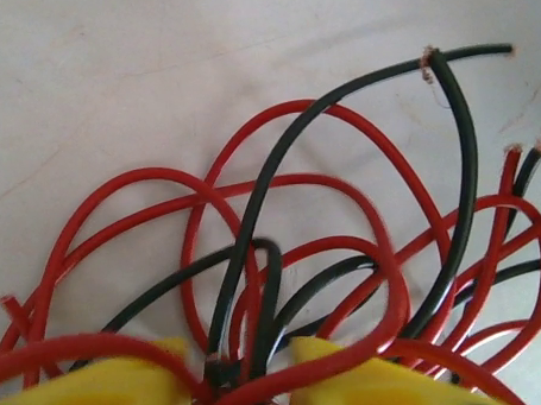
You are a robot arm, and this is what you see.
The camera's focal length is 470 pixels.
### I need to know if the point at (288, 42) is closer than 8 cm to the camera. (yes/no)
No

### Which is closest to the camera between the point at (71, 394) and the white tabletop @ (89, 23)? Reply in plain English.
Should be the point at (71, 394).

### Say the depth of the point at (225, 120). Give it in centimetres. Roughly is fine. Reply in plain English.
13 cm.

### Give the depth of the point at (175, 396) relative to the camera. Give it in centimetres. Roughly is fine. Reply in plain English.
Maybe 8 cm.

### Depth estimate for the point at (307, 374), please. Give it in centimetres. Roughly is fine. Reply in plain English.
About 7 cm.

